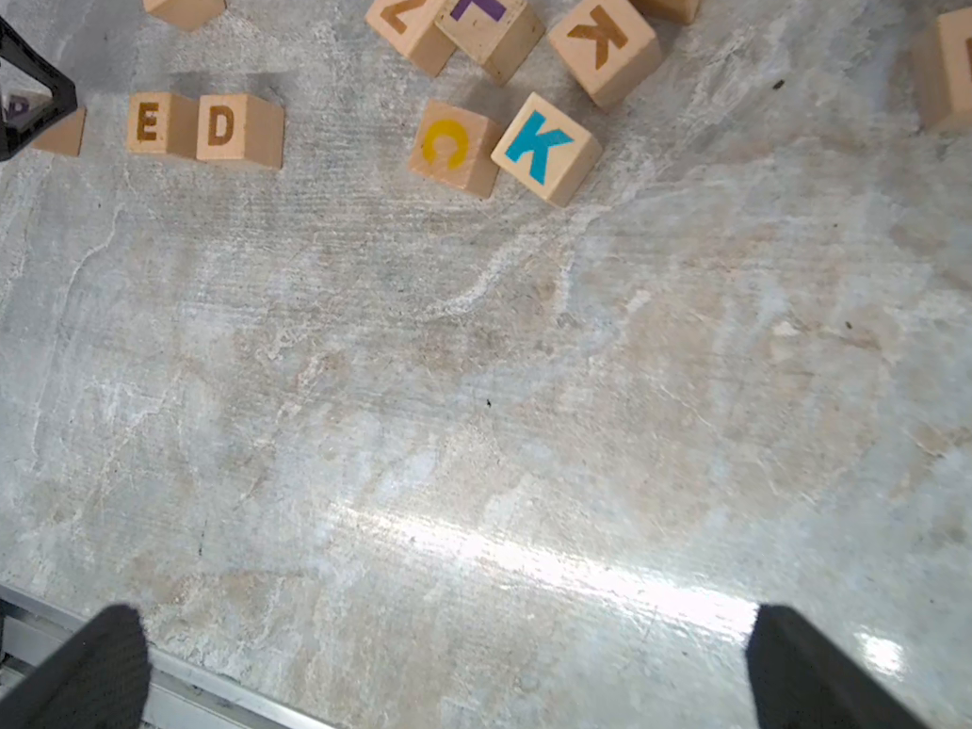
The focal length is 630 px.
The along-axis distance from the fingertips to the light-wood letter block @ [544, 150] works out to 7.0 inches.
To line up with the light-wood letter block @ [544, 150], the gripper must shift right.
